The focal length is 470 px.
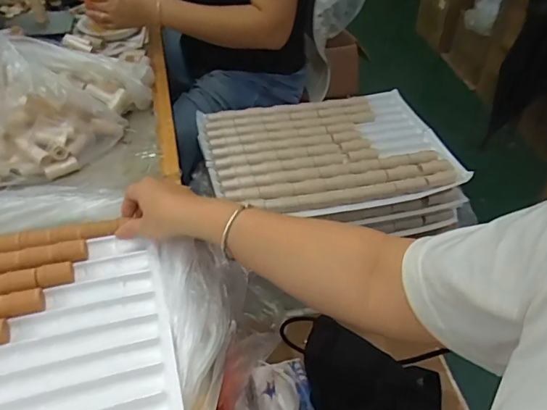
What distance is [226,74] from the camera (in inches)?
42.13

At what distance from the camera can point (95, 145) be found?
734 millimetres

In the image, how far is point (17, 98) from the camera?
0.633 metres

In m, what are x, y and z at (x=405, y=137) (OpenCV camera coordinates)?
(0.264, -0.134, 0.933)

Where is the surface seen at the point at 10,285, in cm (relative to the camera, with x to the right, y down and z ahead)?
(-27.3, 8.4, 48.3)

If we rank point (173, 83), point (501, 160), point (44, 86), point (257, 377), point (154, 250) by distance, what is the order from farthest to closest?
point (501, 160), point (173, 83), point (257, 377), point (44, 86), point (154, 250)

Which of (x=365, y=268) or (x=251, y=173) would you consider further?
(x=251, y=173)

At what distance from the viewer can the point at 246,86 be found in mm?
1058

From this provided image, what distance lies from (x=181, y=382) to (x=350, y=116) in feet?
2.228

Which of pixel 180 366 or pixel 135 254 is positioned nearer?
pixel 180 366

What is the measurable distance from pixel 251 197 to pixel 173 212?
280 mm

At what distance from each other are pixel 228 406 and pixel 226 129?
496mm

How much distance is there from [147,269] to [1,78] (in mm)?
339

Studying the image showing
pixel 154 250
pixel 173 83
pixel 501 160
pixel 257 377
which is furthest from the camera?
pixel 501 160

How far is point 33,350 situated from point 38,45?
508mm

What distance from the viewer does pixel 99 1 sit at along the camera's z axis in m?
0.859

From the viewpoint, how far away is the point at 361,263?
423 millimetres

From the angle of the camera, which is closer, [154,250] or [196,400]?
[196,400]

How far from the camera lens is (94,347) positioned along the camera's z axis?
459 millimetres

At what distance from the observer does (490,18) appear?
2.240 m

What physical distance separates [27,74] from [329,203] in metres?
0.492

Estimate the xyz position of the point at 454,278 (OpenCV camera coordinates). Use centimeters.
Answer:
(12.2, 5.0, 31.4)

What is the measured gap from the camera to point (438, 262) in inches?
13.03
